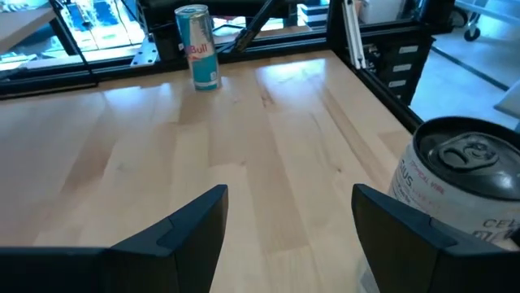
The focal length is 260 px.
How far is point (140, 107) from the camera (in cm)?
45.8
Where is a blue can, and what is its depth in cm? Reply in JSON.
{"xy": [197, 46], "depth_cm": 43.0}
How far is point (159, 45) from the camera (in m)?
0.529
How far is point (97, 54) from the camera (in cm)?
60.1
